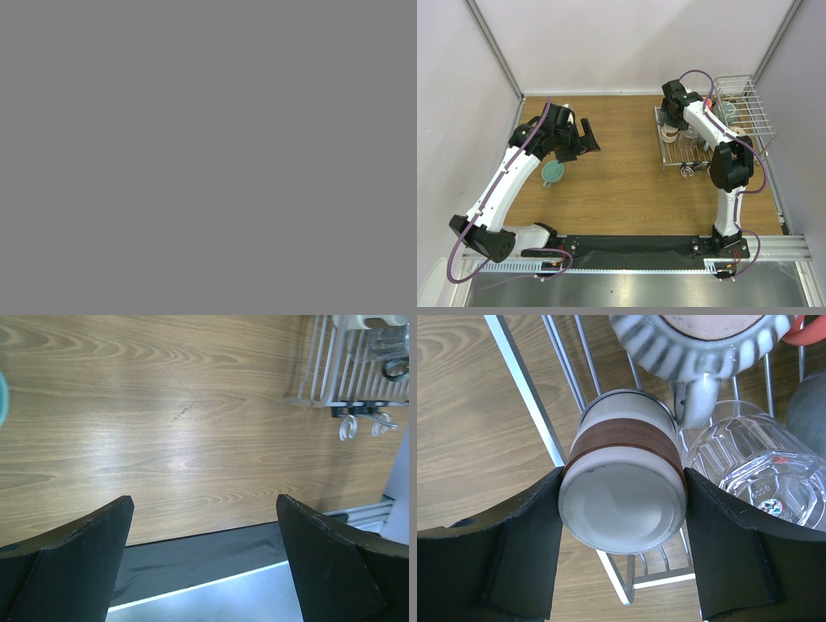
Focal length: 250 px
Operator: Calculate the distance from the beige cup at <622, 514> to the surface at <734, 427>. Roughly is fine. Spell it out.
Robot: Three inches.
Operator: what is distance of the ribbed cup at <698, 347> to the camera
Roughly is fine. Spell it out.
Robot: Four inches.
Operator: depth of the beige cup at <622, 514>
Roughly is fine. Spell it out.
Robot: Five inches.
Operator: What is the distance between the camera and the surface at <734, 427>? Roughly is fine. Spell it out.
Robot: Six inches.
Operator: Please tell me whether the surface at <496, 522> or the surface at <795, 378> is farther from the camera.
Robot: The surface at <795, 378>.
